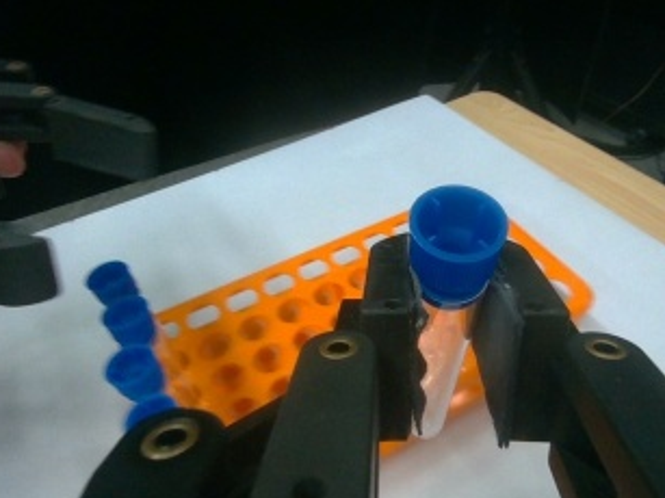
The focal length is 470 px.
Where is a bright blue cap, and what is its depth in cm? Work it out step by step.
Position in the image: (458, 221)
Endpoints: (410, 246), (501, 246)
Size in pixels = 501 − 410 = 91 px
True size ≈ 1.3 cm
Depth = focal length × true size / size in pixels = 470 × 1.3 / 91 = 6.7 cm
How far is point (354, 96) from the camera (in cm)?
127.8
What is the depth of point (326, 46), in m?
1.147
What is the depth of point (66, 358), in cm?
29.9
